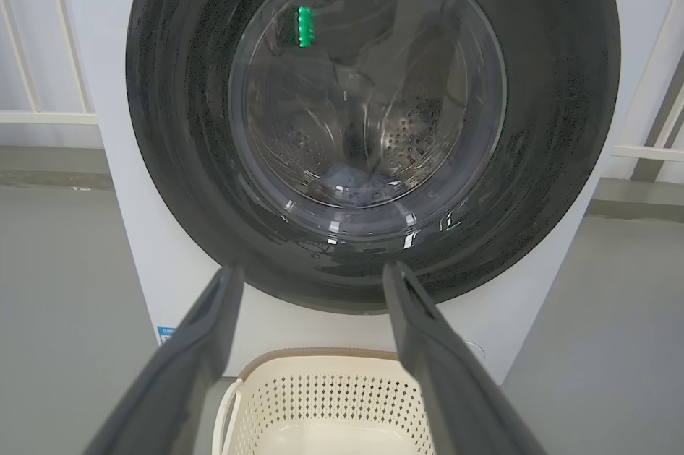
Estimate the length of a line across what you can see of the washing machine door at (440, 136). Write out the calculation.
Physical size ≈ 44.9 cm
Opposite edges: (136, 136), (605, 136)
Apparent size = 605 - 136 = 469 px
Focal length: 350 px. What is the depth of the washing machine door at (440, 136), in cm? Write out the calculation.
Depth = focal length · physical size / apparent size = 350 · 44.9 / 469 = 33.5 cm
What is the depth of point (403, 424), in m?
0.512
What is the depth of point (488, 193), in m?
0.378
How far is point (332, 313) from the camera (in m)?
0.495
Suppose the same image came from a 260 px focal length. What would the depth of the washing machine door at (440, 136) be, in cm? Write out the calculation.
Depth = focal length · physical size / apparent size = 260 · 44.9 / 469 = 24.9 cm
